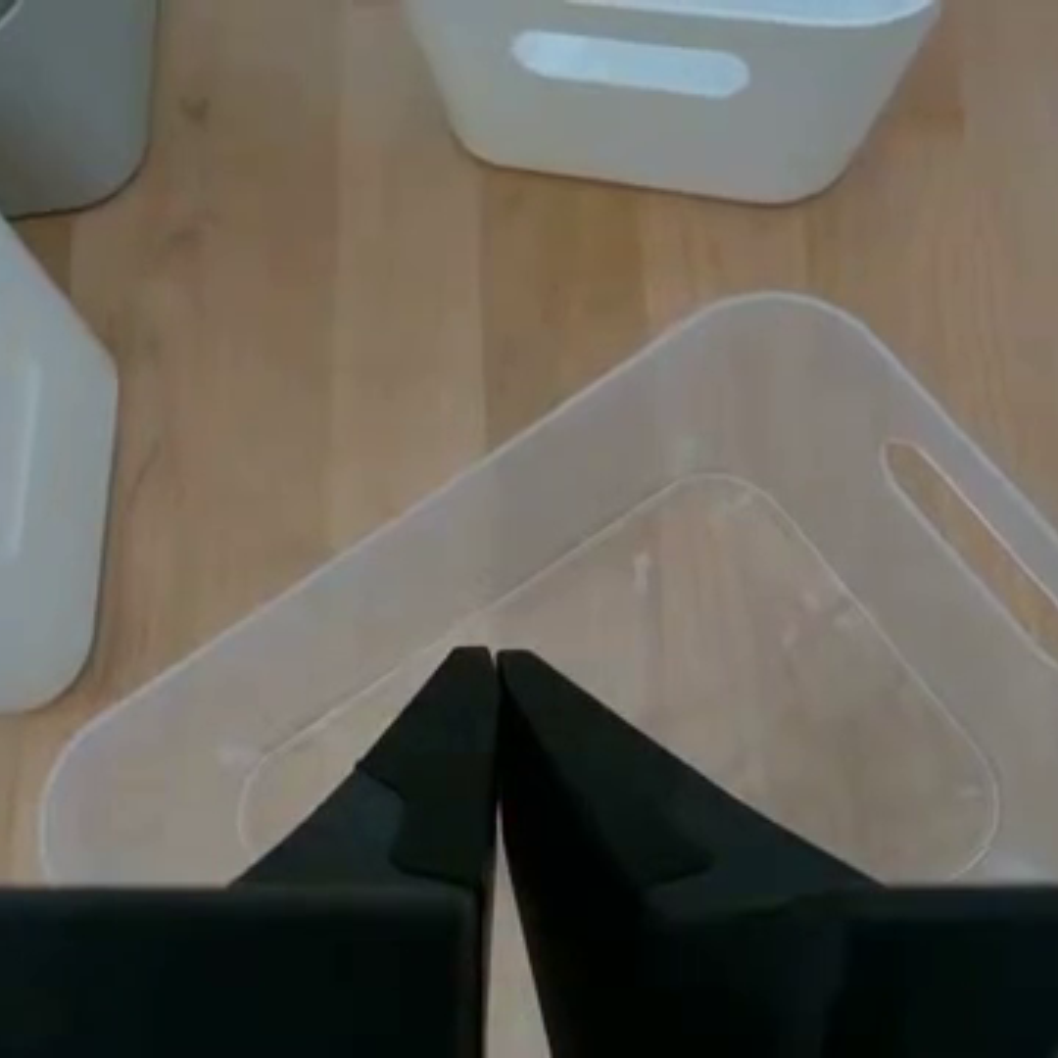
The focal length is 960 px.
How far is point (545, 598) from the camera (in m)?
0.266
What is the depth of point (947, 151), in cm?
27.4
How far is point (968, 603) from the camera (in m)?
0.244
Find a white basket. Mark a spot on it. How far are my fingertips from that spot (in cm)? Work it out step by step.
Where the fingertips would meet: at (496, 706), depth ≈ 11.0 cm
White basket: at (703, 98), depth ≈ 23.9 cm
Ahead = object depth - fingertip depth = 23.9 - 11.0 = 12.9 cm
Right of the fingertips ≈ 6.5 cm
Down from the fingertips ≈ -13.1 cm
Total distance = √(ahead² + right² + down²) = √(12.9² + 6.5² + (-13.1)²) = 19.5 cm
